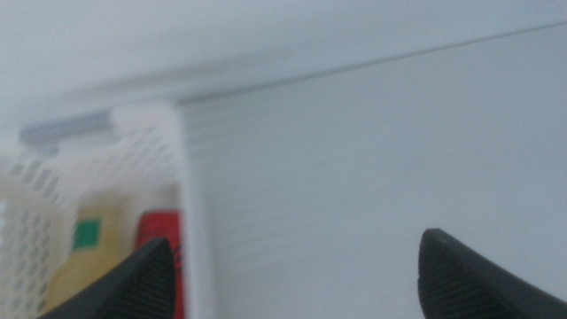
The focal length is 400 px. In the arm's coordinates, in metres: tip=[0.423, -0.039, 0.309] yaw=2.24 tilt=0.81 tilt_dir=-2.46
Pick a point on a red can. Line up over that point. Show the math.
Red can: pixel (161, 226)
Spot straight below the gripper: (302, 318)
Offset right in the image: about -0.129 m
Offset up in the image: about 0.085 m
Image right, in the arm's axes = (cos(yaw), sin(yaw)) = (cos(2.24), sin(2.24)) = (-0.620, 0.784)
Image up, in the arm's axes = (-sin(yaw), cos(yaw)) = (-0.784, -0.620)
Move = offset right * image right + offset up * image up = -0.129 * (-0.620, 0.784) + 0.085 * (-0.784, -0.620) = (0.013, -0.154) m
Goal = tip + move = (0.423, -0.039) + (0.013, -0.154) = (0.436, -0.193) m
Length of the move = sqrt(0.013^2 + (-0.154)^2) = 0.155 m
Already lined up (within 0.02 m)? 0.155 >= 0.02, so no
